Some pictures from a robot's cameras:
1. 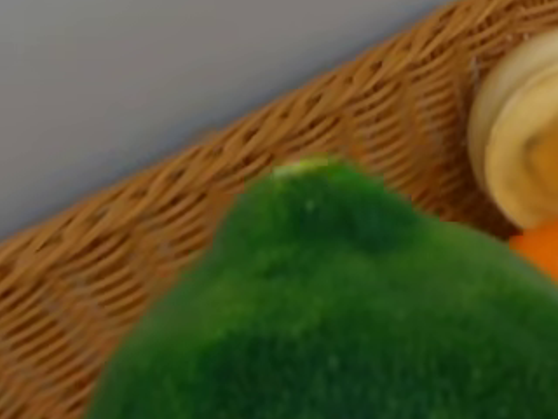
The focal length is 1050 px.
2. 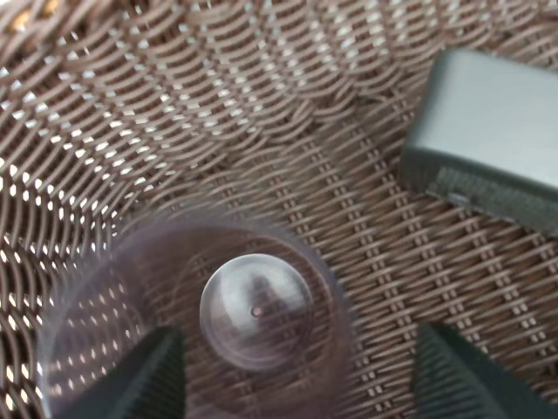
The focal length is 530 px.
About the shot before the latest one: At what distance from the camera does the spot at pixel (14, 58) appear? About 268 mm.
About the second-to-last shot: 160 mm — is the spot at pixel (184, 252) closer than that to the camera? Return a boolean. false
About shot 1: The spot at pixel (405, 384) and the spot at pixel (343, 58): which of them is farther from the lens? The spot at pixel (343, 58) lies farther out.
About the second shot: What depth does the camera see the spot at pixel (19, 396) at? That's 161 mm.
